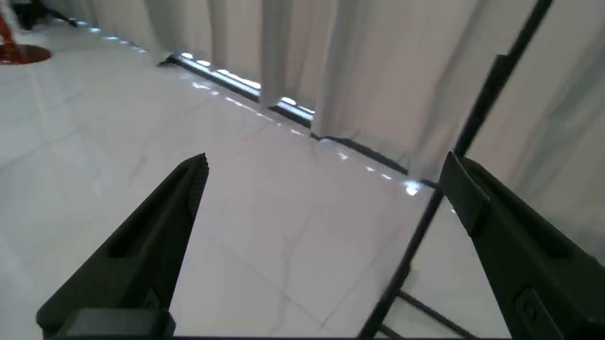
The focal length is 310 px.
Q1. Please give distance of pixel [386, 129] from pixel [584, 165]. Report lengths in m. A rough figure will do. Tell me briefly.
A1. The vector from pixel [386, 129] to pixel [584, 165] has a length of 0.77 m.

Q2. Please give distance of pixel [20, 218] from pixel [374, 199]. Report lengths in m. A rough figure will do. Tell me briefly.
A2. The vector from pixel [20, 218] to pixel [374, 199] has a length of 1.28 m.

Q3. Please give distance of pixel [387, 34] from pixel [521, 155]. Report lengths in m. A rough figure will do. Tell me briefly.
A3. The vector from pixel [387, 34] to pixel [521, 155] has a length of 0.74 m.

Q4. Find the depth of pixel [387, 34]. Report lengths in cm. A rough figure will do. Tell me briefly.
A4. Pixel [387, 34] lies at roughly 133 cm from the camera.

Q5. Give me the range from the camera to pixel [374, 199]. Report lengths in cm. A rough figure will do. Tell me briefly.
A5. The camera is separated from pixel [374, 199] by 133 cm.

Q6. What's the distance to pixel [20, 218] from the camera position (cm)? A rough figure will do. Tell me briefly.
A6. Pixel [20, 218] is at a depth of 99 cm.

